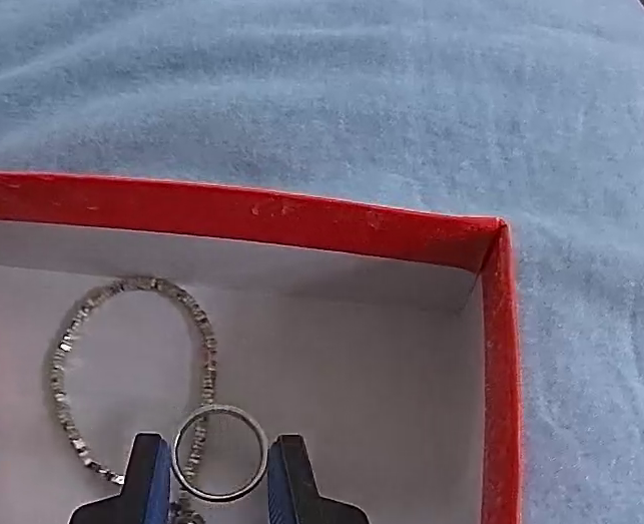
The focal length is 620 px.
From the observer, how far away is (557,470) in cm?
13.2

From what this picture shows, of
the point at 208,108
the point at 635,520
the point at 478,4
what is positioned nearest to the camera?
the point at 635,520

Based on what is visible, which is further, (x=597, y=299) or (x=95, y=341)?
(x=597, y=299)

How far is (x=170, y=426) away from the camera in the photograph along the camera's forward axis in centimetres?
13.1

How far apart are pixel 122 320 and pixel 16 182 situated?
0.138 ft

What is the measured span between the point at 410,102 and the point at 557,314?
0.081 meters

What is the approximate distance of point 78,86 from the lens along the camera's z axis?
19.0cm

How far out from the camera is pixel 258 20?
0.211 metres

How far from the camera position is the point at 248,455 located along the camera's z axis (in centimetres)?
12.8

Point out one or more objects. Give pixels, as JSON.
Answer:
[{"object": "thin silver ring", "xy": [221, 451]}]

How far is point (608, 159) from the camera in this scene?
0.645 feet

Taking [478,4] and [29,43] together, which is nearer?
[29,43]

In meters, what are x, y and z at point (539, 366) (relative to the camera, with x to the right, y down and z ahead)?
(0.055, 0.025, 0.146)

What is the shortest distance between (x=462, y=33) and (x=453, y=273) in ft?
0.419

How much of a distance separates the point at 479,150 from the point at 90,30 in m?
0.144

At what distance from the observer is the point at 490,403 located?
0.112m

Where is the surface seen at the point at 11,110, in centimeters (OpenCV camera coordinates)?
(-10.2, -5.2, 18.4)

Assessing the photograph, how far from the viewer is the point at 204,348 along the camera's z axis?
0.139 m
